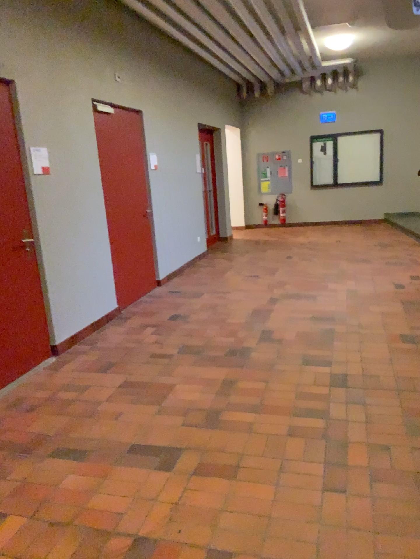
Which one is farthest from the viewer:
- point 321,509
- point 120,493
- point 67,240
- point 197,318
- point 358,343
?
point 197,318

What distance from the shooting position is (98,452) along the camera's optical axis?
244 centimetres

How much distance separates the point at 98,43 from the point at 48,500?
4217mm

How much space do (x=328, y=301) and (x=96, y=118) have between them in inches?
117

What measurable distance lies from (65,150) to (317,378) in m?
2.86

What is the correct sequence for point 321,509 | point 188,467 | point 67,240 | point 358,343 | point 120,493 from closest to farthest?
1. point 321,509
2. point 120,493
3. point 188,467
4. point 358,343
5. point 67,240

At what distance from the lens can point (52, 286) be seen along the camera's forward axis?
12.7 ft

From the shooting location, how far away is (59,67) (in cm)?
401

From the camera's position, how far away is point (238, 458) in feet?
7.57

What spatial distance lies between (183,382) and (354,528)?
1592 mm

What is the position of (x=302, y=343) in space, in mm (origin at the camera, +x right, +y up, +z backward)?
(749, -562, -3748)

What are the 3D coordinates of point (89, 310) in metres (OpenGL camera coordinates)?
(-1.15, -0.36, -4.49)

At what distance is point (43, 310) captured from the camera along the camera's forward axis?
374cm

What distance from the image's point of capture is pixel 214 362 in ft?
11.5

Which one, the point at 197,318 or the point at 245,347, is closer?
the point at 245,347

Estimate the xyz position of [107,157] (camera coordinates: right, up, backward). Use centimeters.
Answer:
(-107, 122, -487)

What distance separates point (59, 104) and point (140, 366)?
92.7 inches

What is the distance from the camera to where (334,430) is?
2.49 metres

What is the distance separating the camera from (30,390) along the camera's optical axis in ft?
10.5

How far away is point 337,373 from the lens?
3158 millimetres

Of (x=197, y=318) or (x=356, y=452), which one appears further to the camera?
(x=197, y=318)

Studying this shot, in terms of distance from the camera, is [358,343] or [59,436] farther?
[358,343]

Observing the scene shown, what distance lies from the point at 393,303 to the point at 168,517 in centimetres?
334
